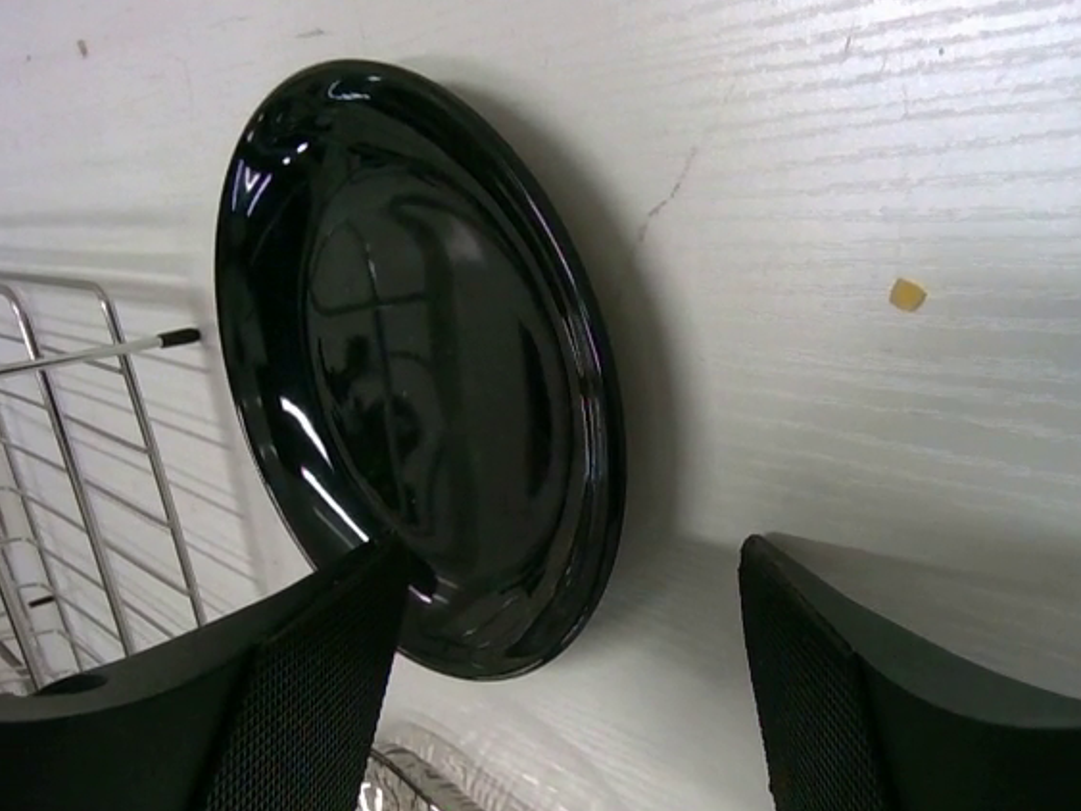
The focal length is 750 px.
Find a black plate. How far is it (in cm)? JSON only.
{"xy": [404, 366], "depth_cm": 18.9}
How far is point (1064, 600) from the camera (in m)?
0.12
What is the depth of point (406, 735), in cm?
27.1
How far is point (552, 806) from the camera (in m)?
0.23
